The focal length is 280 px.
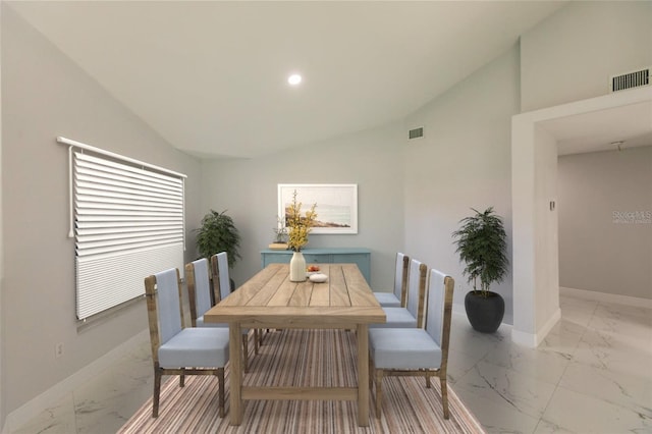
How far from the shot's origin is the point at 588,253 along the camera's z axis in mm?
4824

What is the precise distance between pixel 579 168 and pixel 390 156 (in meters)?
3.25

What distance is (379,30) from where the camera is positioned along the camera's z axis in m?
2.68

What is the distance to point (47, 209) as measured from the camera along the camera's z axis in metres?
2.19

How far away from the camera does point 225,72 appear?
2.81 m

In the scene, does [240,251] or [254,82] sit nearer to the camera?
[254,82]

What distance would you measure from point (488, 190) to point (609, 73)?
159 centimetres

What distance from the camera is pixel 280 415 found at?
6.60 feet

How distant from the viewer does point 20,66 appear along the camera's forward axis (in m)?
1.99

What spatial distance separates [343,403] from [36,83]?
3.29m

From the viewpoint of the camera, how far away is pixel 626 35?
2742mm

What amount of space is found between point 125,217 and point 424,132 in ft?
14.1

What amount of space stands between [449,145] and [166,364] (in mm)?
4302

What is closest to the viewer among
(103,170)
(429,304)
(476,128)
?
(429,304)

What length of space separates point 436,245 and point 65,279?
4424 mm

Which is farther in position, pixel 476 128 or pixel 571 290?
pixel 571 290

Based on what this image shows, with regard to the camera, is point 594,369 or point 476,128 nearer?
point 594,369

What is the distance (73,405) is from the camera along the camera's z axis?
7.03 feet

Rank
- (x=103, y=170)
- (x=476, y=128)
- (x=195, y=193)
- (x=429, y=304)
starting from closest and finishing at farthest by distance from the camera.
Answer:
1. (x=429, y=304)
2. (x=103, y=170)
3. (x=476, y=128)
4. (x=195, y=193)

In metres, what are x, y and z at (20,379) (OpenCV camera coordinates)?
(-2.11, 1.12, 1.96)

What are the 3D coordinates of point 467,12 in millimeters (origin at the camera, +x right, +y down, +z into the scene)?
(1381, -1999, 2775)

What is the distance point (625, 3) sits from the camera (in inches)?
108

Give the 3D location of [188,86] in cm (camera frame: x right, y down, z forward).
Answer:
(-139, -133, 289)
